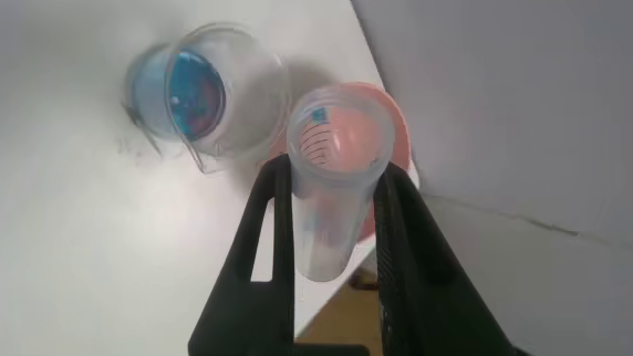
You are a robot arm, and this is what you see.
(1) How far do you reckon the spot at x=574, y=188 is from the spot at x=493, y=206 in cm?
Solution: 10.1 cm
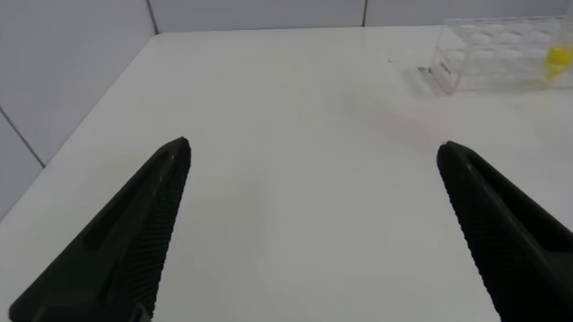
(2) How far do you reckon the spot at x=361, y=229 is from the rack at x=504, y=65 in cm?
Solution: 33.0 cm
